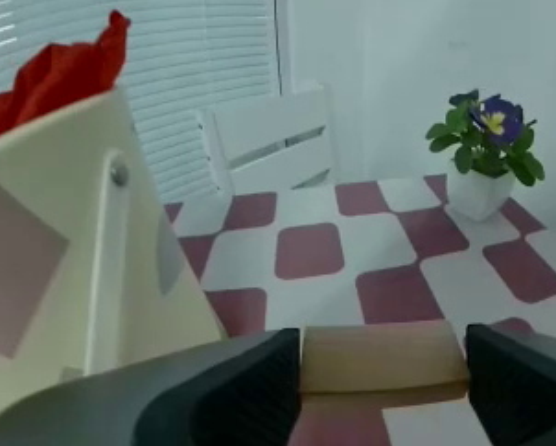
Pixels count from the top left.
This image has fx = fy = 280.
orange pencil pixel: not found
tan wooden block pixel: [380, 360]
